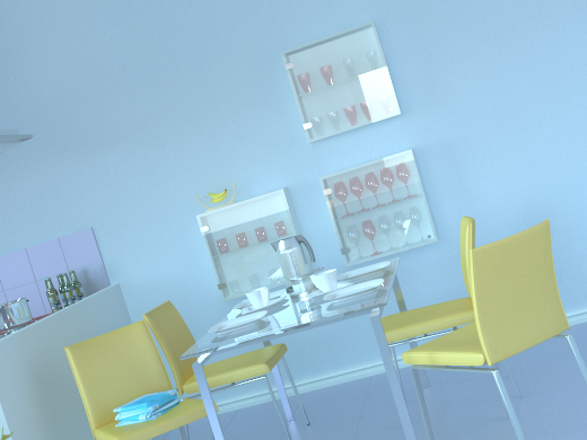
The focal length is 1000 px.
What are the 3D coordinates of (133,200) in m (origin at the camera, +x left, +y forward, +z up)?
(0.82, 5.11, 0.10)

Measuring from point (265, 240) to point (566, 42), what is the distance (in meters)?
1.65

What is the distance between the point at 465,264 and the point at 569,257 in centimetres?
93

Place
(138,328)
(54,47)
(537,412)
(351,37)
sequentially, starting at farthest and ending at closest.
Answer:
1. (54,47)
2. (351,37)
3. (138,328)
4. (537,412)

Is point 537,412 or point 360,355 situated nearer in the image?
point 537,412

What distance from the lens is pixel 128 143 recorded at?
509 cm

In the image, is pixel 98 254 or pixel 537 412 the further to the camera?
pixel 98 254

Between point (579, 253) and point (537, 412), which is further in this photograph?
point (579, 253)

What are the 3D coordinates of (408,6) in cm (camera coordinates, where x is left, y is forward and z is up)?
(-53, 484, 101)

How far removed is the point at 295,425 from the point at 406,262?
1.02 metres

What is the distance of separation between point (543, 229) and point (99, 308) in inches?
92.7

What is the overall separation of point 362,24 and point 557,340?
1695mm

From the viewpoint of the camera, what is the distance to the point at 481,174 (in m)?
4.86

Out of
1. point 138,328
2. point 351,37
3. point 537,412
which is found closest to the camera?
point 537,412

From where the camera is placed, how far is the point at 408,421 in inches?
131

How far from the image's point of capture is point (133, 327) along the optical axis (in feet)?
12.8

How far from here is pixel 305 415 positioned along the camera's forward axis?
4393 millimetres

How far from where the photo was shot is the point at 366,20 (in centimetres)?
487

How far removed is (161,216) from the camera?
16.7 ft

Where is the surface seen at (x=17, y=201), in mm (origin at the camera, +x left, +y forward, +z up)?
(1459, 5204, 101)

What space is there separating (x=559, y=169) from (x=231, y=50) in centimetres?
166

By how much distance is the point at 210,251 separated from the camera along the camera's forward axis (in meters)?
4.92

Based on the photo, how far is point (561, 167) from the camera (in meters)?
4.81
